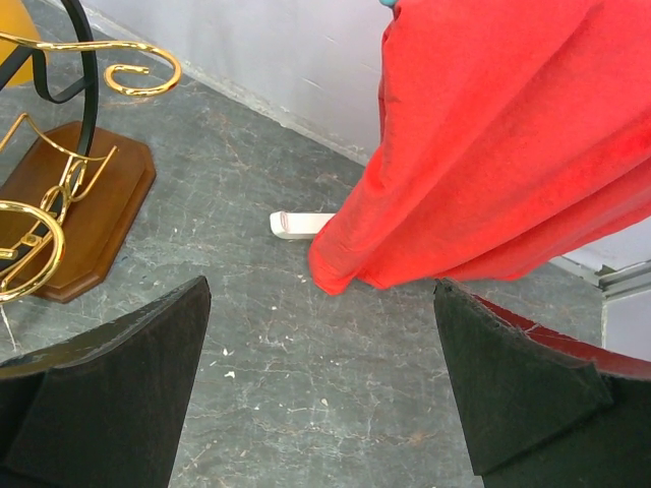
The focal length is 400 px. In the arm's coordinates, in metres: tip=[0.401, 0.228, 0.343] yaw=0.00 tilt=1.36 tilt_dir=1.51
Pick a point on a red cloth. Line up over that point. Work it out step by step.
Red cloth: at (510, 162)
Spot straight below the gripper: (235, 391)
Gap right in the picture ≈ 0.171 m
Gap up in the picture ≈ 0.145 m
Picture right, in the arm's axes = (cos(yaw), sin(yaw)) = (cos(0.00), sin(0.00)) = (1.000, 0.000)
Picture up, in the arm's axes = (-sin(yaw), cos(yaw)) = (0.000, 1.000)
Move = gap right × picture right + gap up × picture up = 0.171 × (1.000, 0.000) + 0.145 × (0.000, 1.000) = (0.171, 0.145) m
Target = tip + move = (0.401, 0.228) + (0.171, 0.145) = (0.572, 0.373) m
Distance to move = √(0.171² + 0.145²) = 0.224 m
Lined up before the move (within 0.02 m)? 0.224 ≥ 0.02, so no
